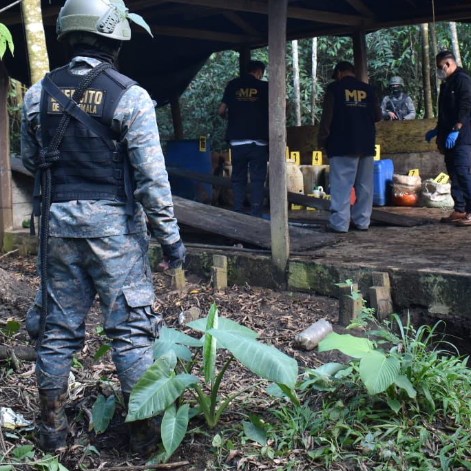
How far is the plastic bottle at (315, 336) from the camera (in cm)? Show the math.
Endpoints: (295, 347), (330, 322)
Actual span ≈ 29.7 cm
Span in the image = √((330 - 295)² + (347 - 322)²) = 43 px
Focal length ≈ 720 px
Distance from the camera = focal length × actual span / span in the image = 720 × 29.7 / 43 = 497.3 cm
